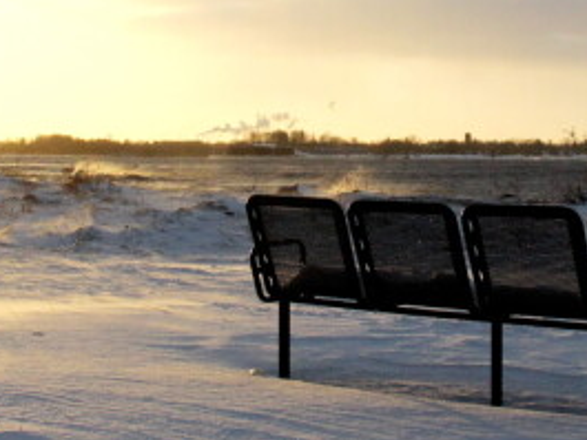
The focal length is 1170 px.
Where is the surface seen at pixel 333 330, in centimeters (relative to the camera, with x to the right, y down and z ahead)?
(28, 80, 857)

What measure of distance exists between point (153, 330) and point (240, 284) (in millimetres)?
4242

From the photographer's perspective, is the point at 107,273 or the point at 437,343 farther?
the point at 107,273

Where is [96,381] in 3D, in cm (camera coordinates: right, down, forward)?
(-97, 79, 576)

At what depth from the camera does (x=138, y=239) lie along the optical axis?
1669 centimetres

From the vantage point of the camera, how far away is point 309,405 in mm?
5414

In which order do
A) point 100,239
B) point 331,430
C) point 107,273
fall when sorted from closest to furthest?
point 331,430
point 107,273
point 100,239

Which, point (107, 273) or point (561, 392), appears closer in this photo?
point (561, 392)

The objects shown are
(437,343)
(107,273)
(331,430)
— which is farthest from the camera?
(107,273)

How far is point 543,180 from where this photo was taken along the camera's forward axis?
195 feet

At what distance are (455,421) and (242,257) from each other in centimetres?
1098

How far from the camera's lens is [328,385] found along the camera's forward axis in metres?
6.33

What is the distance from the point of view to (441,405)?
565 cm

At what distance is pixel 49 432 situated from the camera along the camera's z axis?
4645 millimetres

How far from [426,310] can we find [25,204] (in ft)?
47.8

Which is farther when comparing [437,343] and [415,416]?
[437,343]

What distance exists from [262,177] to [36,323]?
4566 centimetres

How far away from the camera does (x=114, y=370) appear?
6190mm

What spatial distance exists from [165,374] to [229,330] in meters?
2.31

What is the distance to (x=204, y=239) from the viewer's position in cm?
1745

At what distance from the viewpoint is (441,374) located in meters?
7.11

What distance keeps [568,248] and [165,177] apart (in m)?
43.5

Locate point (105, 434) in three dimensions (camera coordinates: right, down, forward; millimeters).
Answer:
(-746, 848, 4675)
